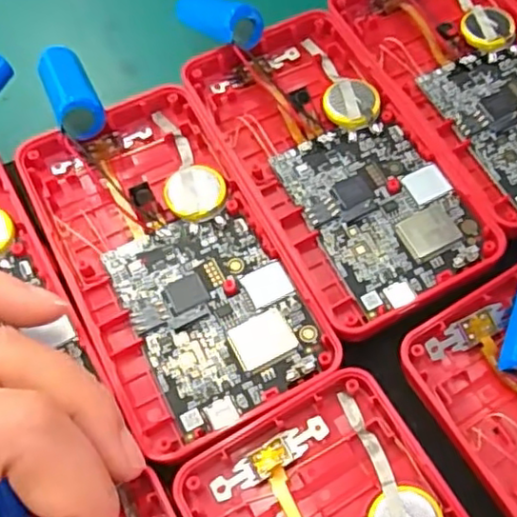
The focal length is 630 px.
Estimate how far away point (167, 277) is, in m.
0.19
